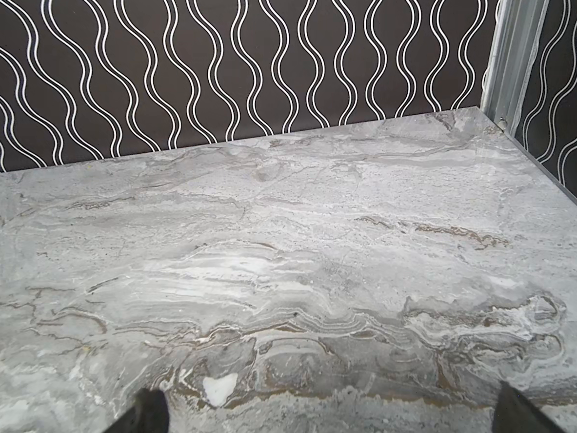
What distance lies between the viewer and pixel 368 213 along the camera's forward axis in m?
0.30

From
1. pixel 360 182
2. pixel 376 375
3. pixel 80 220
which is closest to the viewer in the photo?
pixel 376 375

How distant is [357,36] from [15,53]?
16.18 inches

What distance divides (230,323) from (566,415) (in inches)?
8.19

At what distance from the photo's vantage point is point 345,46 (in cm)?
41.5

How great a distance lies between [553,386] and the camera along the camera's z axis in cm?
16.4

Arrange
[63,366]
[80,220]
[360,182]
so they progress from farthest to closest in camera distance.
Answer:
[80,220]
[360,182]
[63,366]

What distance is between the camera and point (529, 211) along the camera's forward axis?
261 millimetres

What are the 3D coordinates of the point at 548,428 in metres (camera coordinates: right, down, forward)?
(0.060, 0.045, 0.066)

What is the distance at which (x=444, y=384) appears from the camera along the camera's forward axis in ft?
0.59

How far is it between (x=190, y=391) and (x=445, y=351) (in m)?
0.16

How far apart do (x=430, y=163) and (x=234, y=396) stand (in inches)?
10.94

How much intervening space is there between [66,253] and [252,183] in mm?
180

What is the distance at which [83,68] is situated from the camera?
0.45m

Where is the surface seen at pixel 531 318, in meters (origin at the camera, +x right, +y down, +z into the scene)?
(0.160, 0.063, 0.194)

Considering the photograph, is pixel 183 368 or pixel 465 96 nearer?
pixel 183 368

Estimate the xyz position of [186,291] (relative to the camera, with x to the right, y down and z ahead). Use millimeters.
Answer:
(-78, 55, 271)

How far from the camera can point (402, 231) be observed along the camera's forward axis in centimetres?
27.3

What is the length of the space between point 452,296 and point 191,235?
23.2cm

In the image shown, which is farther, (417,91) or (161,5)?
(417,91)

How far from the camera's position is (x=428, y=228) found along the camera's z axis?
27.1 cm

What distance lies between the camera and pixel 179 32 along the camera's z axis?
419mm

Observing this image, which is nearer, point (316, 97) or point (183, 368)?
point (183, 368)
